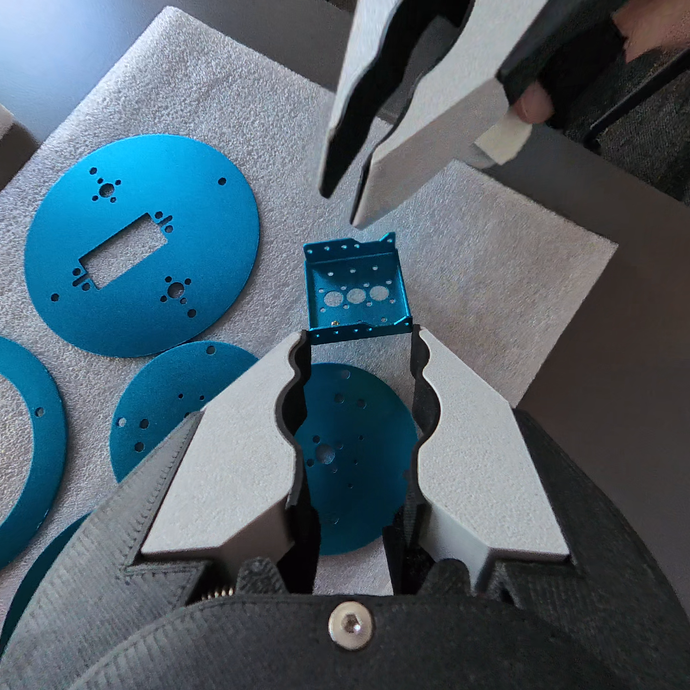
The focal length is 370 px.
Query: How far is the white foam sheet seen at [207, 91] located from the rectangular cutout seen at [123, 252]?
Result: Approximately 10 centimeters.
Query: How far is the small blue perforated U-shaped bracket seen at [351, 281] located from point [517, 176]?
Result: Approximately 10 centimeters.
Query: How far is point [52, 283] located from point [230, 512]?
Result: Approximately 18 centimeters.
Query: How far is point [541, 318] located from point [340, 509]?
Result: Approximately 12 centimeters.
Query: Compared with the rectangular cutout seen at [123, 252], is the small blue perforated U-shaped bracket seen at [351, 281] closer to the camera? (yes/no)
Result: Yes
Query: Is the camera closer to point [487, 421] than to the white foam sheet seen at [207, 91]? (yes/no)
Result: Yes
